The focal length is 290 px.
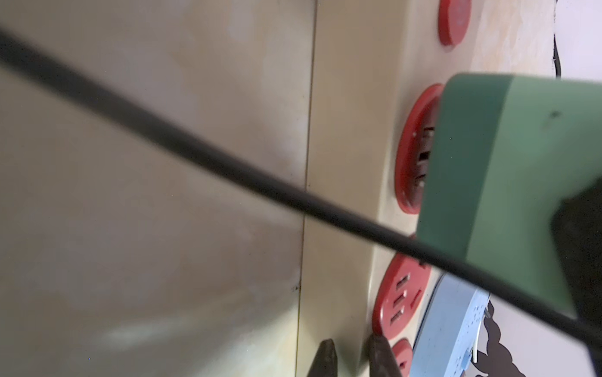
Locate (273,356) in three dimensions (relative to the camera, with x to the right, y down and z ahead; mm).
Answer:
(-9, 56, 106)

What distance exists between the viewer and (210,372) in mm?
88

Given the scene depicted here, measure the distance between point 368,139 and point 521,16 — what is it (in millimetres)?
240

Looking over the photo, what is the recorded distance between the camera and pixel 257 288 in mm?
92

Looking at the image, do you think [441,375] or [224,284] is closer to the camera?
[224,284]

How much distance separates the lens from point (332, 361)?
81mm

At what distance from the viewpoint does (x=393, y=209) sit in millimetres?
80

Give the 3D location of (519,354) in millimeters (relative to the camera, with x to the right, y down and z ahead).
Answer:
(442, 314, 513)

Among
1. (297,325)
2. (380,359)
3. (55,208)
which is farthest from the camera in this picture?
(297,325)

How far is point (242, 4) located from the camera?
0.217ft

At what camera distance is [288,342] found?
0.11 metres

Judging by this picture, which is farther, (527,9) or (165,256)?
(527,9)

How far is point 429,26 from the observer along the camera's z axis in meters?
0.07

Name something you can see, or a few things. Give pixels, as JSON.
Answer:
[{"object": "black cable", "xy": [182, 141]}]

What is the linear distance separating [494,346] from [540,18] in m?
0.58

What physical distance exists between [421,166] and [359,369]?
0.215 ft

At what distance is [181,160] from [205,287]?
0.03 metres

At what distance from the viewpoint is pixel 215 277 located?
8.1cm
